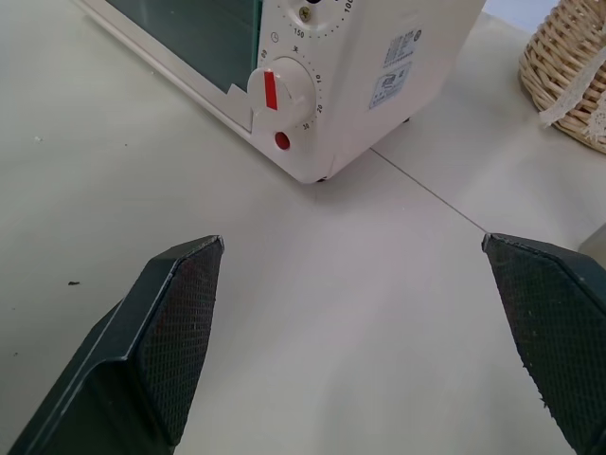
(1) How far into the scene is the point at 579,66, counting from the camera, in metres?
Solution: It's roughly 0.338m from the lens.
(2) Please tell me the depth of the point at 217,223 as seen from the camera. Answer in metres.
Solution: Depth: 0.249m.
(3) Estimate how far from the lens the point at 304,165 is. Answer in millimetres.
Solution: 244mm or so.
